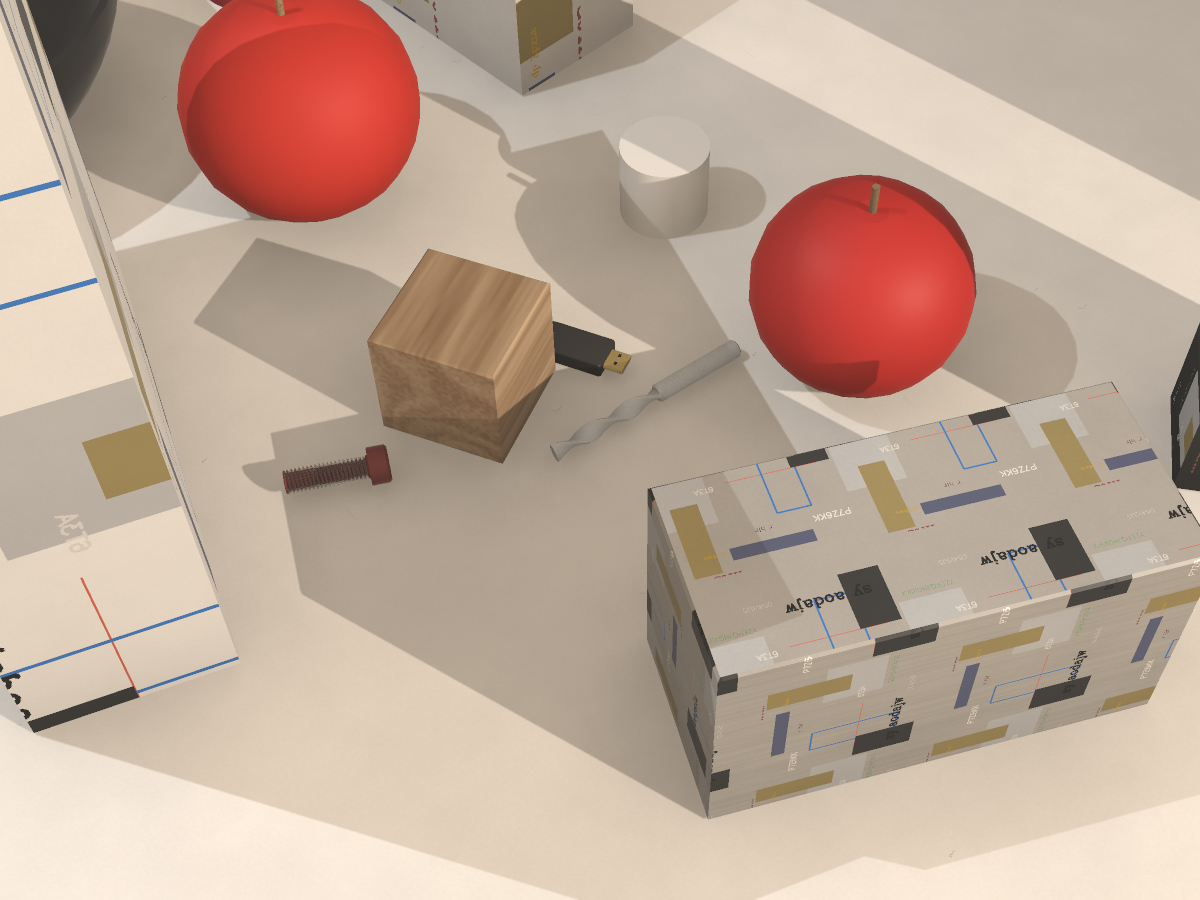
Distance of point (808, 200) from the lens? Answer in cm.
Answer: 51.4
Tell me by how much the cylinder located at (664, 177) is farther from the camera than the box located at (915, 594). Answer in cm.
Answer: 16.2
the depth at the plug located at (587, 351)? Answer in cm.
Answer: 55.0
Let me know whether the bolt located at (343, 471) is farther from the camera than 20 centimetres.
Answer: Yes.
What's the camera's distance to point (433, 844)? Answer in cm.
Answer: 44.9
